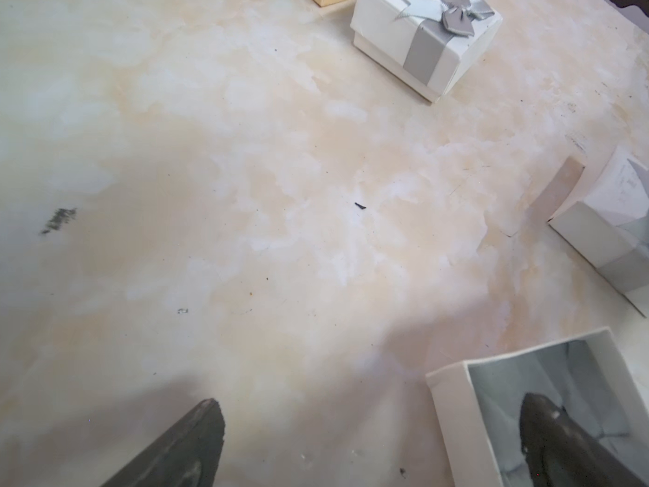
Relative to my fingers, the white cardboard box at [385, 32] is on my right.
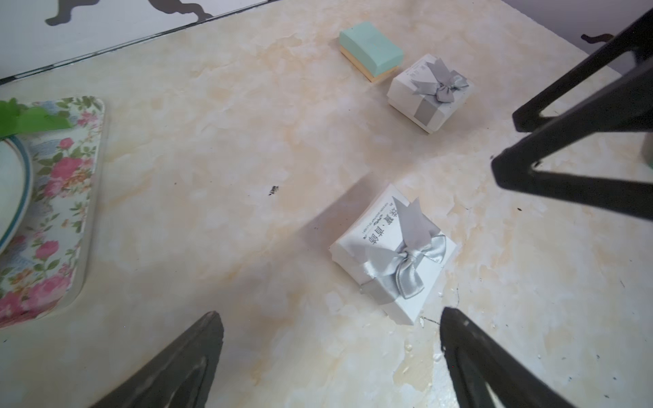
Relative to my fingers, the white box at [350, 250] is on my right.
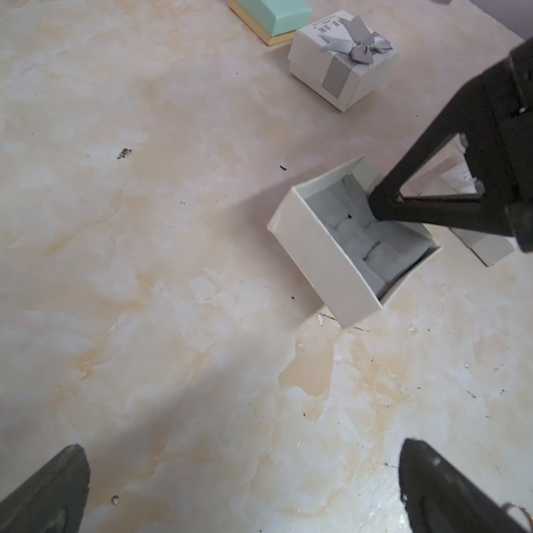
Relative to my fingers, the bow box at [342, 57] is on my right.
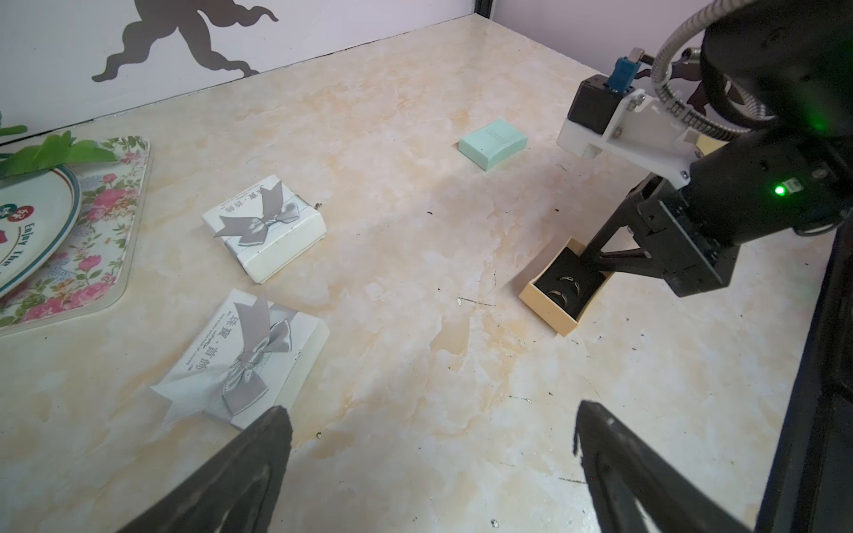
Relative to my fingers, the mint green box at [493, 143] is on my right.
